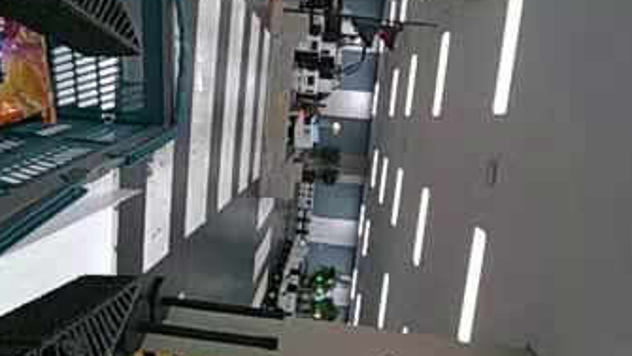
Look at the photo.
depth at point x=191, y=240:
3.396 meters.
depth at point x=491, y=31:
4.502 meters.
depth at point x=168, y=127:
0.424 meters.
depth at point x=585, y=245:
2.605 meters.
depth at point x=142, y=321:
2.428 meters.
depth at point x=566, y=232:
2.814 meters.
